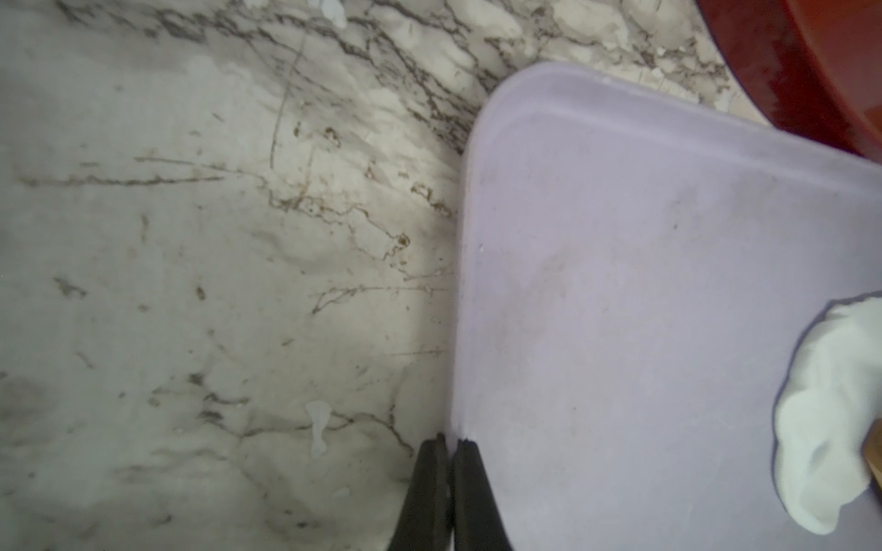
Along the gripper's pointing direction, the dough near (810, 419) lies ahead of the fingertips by 0.04 m.
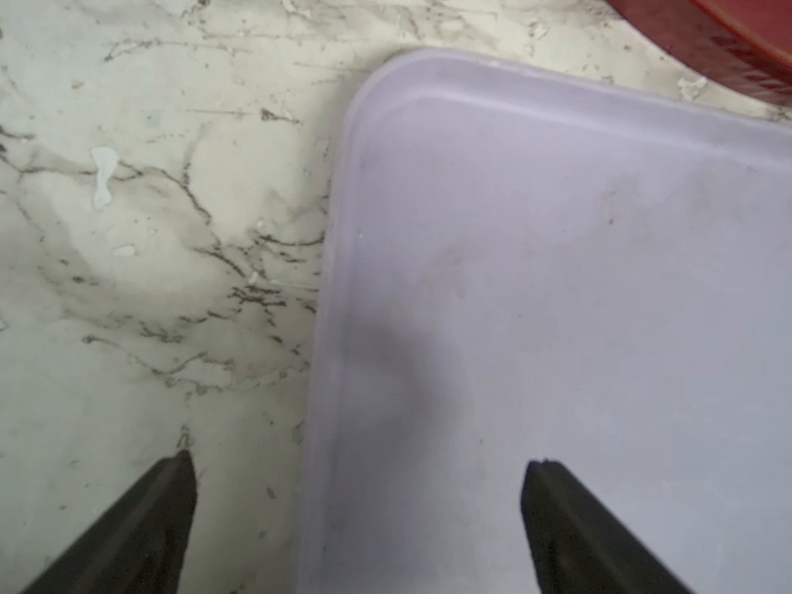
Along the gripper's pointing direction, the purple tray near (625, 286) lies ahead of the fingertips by 0.06 m.
